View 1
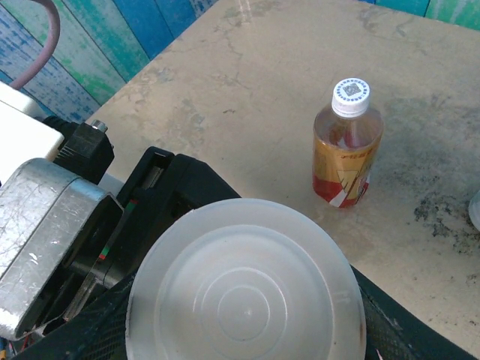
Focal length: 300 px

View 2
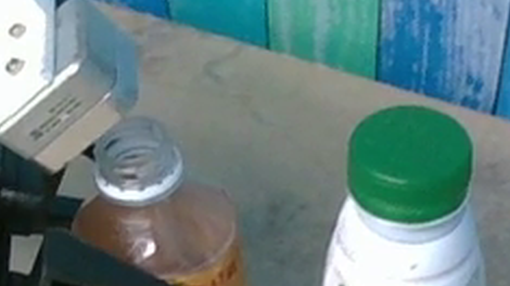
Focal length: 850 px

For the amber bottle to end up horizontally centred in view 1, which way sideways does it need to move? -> left
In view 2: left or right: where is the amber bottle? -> left
